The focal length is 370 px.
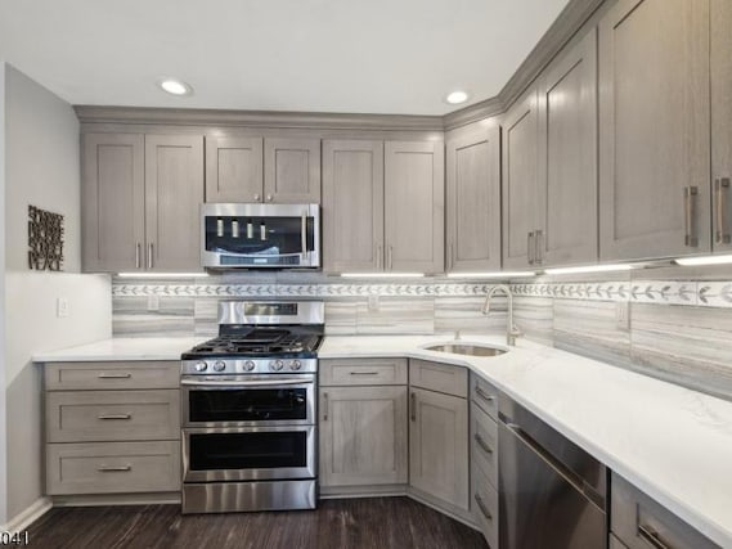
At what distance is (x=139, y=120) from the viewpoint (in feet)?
7.65

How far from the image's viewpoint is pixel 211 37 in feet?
5.43

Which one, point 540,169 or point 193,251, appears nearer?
point 540,169

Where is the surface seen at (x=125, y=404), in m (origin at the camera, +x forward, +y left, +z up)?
(2.07, 1.34, -0.72)

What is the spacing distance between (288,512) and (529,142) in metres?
2.35

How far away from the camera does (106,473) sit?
6.79 feet

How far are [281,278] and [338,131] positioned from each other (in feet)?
3.56

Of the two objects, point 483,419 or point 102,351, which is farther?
point 102,351

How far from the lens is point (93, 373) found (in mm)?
2059

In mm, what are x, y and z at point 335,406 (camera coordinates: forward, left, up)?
(2111, 175, -761)

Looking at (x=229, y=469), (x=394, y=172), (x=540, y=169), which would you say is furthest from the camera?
(x=394, y=172)

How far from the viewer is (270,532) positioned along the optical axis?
1.88 m

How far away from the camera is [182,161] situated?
7.74 feet

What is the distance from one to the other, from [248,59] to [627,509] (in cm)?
220

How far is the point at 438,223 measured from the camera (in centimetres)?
242

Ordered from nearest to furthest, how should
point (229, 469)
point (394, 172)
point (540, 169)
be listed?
point (540, 169) → point (229, 469) → point (394, 172)

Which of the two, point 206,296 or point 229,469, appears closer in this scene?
point 229,469

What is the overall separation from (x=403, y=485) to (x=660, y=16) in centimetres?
237

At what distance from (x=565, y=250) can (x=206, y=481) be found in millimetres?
2163

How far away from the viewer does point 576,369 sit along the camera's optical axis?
5.41ft

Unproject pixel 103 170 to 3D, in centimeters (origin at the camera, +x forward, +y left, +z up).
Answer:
(235, 166, 66)

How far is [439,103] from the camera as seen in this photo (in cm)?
222

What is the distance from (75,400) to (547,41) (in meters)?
2.99
